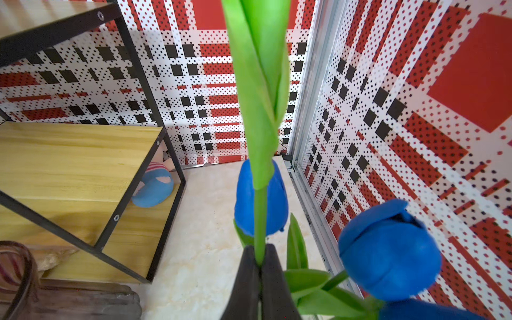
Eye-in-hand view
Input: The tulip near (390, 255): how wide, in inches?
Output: about 1.5 in
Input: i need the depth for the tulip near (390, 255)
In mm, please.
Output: about 76 mm
